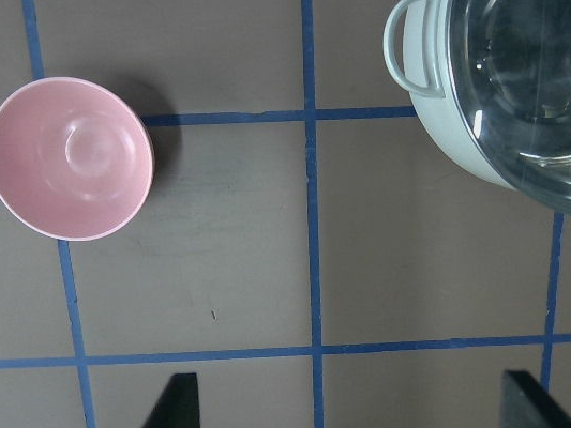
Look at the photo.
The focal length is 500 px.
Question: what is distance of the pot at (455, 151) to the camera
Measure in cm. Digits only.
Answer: 37.9

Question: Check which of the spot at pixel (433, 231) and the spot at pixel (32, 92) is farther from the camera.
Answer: spot at pixel (433, 231)

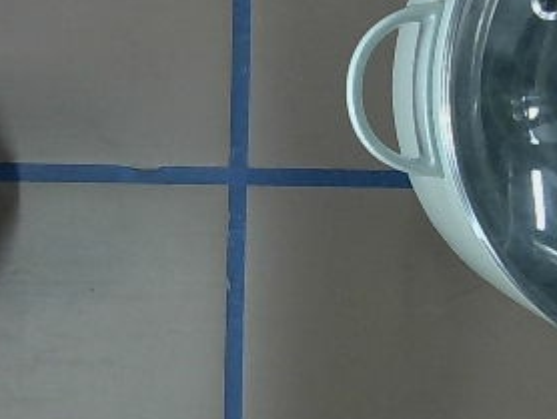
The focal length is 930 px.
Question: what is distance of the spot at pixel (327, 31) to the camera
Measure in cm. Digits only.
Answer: 49.6

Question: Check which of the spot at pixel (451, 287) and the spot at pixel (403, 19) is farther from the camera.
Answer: spot at pixel (451, 287)

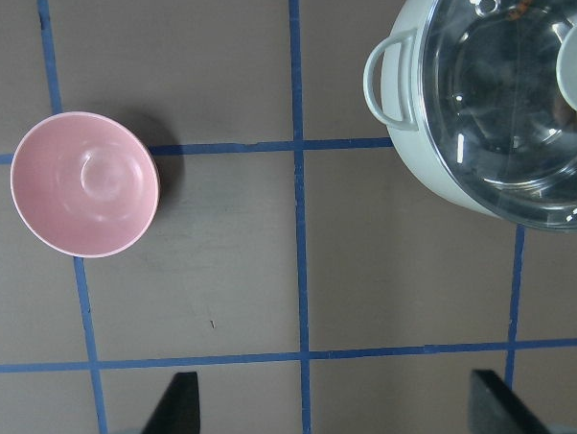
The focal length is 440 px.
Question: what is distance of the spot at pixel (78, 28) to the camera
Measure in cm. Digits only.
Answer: 43.5

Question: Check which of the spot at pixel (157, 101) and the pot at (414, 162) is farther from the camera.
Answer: spot at pixel (157, 101)

